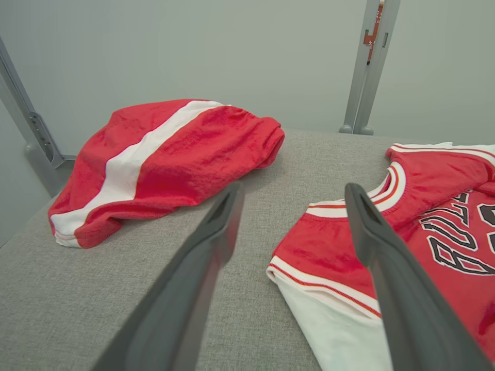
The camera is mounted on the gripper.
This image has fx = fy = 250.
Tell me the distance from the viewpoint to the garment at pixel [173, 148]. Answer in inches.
10.7 in
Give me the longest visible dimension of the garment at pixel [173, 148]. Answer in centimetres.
24.9 cm
